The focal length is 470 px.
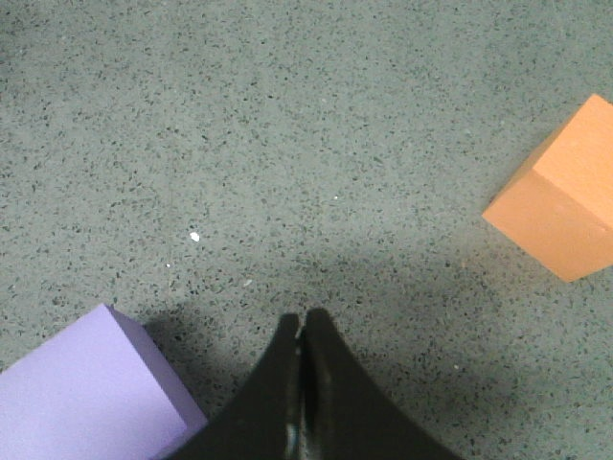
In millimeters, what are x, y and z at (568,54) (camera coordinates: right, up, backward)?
(182, 113, -328)

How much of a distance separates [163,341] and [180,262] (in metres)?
0.042

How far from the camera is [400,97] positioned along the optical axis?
0.306 metres

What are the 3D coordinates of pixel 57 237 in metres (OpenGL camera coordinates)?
(-0.133, -0.010, -0.258)

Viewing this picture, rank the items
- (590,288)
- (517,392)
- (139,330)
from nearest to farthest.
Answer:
1. (139,330)
2. (517,392)
3. (590,288)

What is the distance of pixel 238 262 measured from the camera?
0.850 ft

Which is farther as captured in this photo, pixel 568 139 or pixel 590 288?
pixel 590 288

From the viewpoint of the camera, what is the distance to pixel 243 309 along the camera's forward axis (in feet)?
0.820

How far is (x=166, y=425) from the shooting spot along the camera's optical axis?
173 mm

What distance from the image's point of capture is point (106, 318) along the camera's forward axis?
0.185 meters

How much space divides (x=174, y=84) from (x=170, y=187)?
71 millimetres

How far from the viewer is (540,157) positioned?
22.4cm

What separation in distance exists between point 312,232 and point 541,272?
0.429ft

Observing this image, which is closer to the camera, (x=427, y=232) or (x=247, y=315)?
(x=247, y=315)

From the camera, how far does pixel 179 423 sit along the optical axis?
17.4 centimetres

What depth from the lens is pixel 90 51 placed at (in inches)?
11.92

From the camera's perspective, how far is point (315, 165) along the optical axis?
0.931 ft

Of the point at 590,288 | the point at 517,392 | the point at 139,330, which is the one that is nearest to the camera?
the point at 139,330

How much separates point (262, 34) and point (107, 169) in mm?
135

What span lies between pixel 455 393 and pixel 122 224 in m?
0.198

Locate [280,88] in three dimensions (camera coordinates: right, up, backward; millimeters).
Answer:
(-15, 83, -302)

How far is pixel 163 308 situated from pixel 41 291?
0.063 meters

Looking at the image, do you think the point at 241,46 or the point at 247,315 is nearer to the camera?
the point at 247,315
